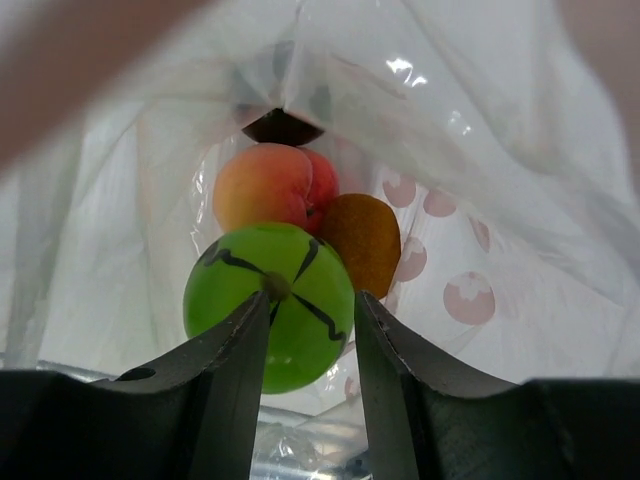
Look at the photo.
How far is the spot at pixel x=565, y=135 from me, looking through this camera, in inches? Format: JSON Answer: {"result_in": 11.7}
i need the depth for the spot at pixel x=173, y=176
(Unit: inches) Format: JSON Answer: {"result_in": 11.5}
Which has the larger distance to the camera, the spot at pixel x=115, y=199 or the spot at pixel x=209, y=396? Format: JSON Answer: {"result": "spot at pixel x=115, y=199"}
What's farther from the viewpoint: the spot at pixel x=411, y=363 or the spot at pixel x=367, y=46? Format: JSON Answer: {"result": "spot at pixel x=367, y=46"}
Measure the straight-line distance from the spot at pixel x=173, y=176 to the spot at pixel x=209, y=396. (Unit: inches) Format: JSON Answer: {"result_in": 10.1}
